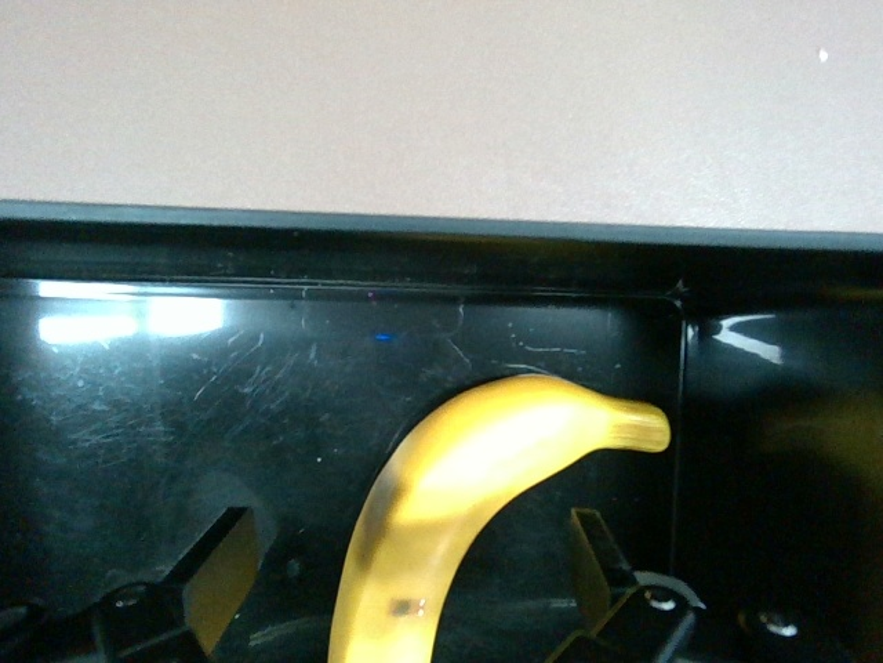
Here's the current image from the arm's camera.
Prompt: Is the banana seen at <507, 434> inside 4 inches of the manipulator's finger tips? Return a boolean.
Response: True

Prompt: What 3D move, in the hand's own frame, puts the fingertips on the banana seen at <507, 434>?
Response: 1.2 inches to the right, 1.2 inches up and 0.5 inches forward

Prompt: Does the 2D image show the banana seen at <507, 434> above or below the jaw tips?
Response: Above

